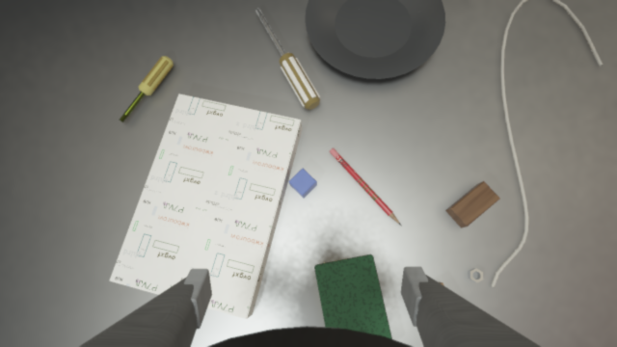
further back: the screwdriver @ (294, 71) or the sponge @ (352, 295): The screwdriver.
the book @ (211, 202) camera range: 36.2 cm.
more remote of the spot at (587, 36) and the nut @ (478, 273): The spot at (587, 36).
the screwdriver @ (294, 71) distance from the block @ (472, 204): 25.1 cm.
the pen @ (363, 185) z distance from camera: 38.1 cm.
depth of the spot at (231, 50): 44.1 cm.
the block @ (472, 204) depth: 35.9 cm.
